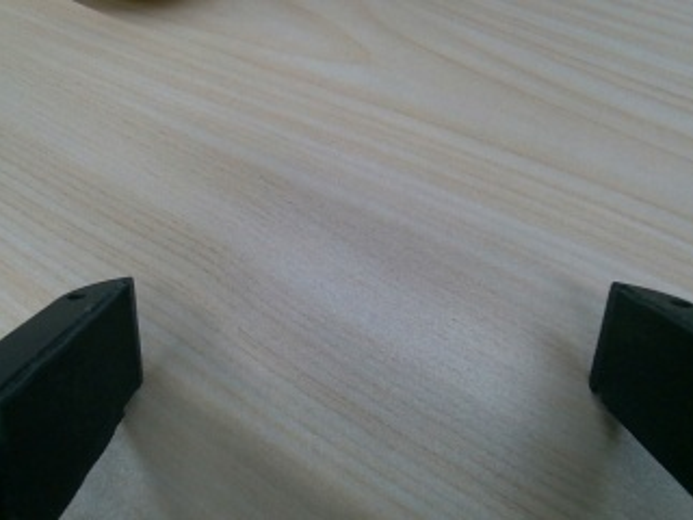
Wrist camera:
- The point at (473, 122) or the point at (681, 466): which one is farther away from the camera?
- the point at (473, 122)
- Which is closer to the camera if you compare the point at (206, 265) and the point at (425, 475)?
- the point at (425, 475)
- Could you work out the distance between the point at (425, 475) and the point at (434, 159) (mm)? No need to be exact.
- about 87 mm
- The point at (434, 159) is how far from the camera (mm)? No need to be exact.
- about 142 mm
- How far apart, point to point, are the point at (206, 265) and the point at (512, 222) (mm)? No need to be exact.
- about 85 mm
- Find the distance between the point at (107, 167) and the camera. Give it in mm. No need to be exact.
- about 140 mm
